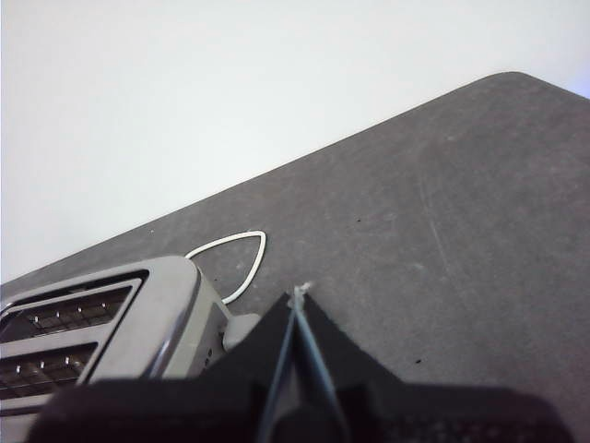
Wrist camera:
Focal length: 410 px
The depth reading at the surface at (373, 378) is 81 millimeters.
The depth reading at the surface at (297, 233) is 617 millimeters.
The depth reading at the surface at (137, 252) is 768 millimeters.
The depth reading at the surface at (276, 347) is 92 millimeters.
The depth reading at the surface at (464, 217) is 502 millimeters.
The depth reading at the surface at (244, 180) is 838 millimeters.
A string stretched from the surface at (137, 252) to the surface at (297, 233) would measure 335 millimeters.
